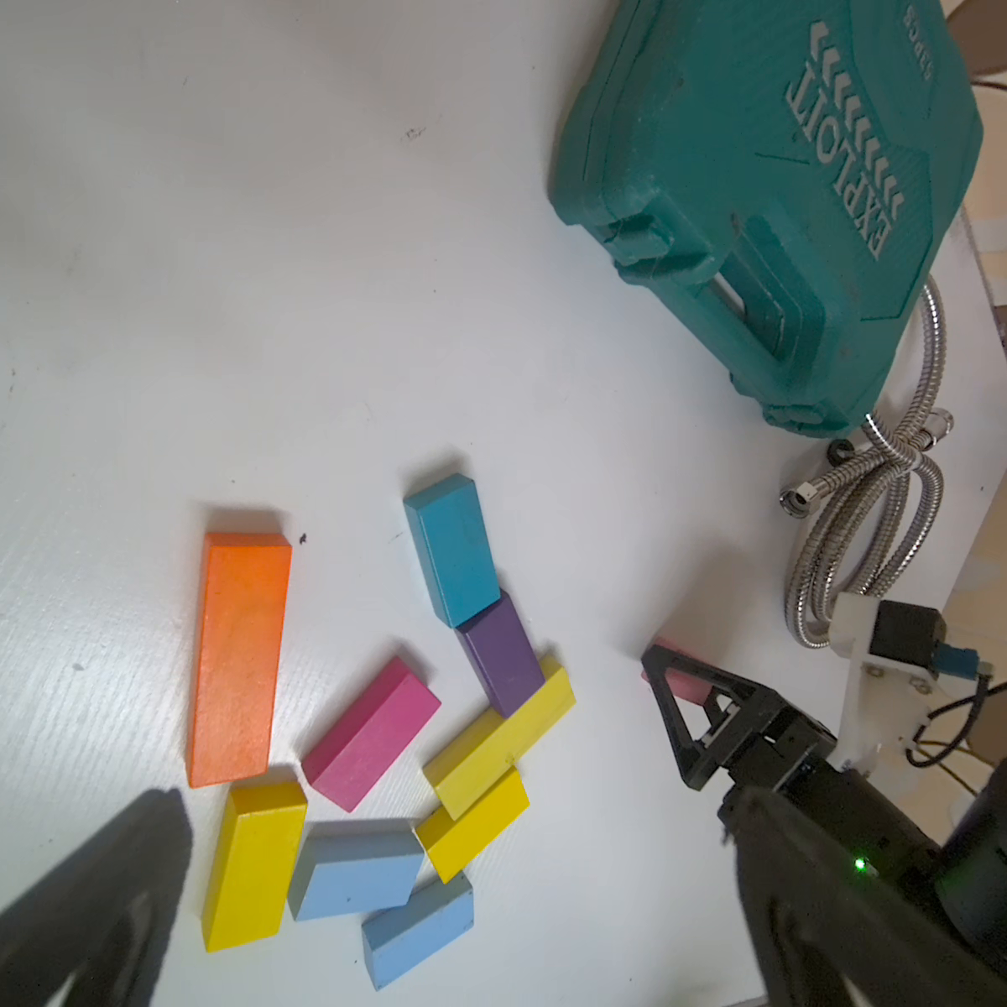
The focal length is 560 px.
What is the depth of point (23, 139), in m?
0.15
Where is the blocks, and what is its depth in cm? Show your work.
Pixel: (237, 655)
Endpoints: (228, 782), (249, 530)
Span in the image = sqrt((249 - 228)**2 + (782 - 530)**2) = 253 px
True span ~ 9.3 cm
Depth = focal length * true span / span in the image = 560 * 9.3 / 253 = 20.6 cm
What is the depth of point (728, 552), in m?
0.39
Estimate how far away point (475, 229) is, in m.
0.23
